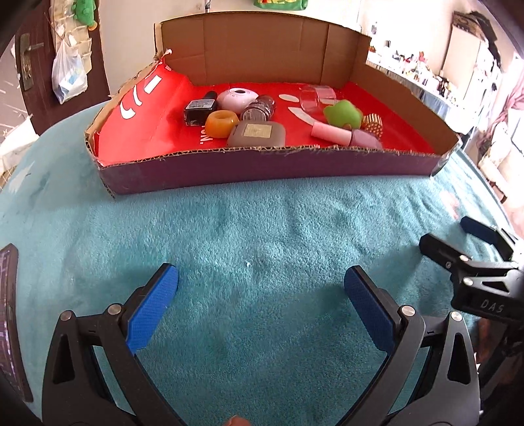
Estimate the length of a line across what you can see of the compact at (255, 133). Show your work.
True size ≈ 4.7 cm
Opposite edges: (230, 133), (285, 133)
Apparent size = 285 − 230 = 55 px
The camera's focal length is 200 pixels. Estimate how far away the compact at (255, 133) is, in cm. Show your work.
Depth = focal length × true size ÷ apparent size = 200 × 4.7 ÷ 55 = 17.1 cm
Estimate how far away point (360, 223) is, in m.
0.14
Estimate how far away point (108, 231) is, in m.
0.12
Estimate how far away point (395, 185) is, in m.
0.17
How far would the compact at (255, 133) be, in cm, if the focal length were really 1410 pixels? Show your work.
Depth = focal length × true size ÷ apparent size = 1410 × 4.7 ÷ 55 = 120.5 cm
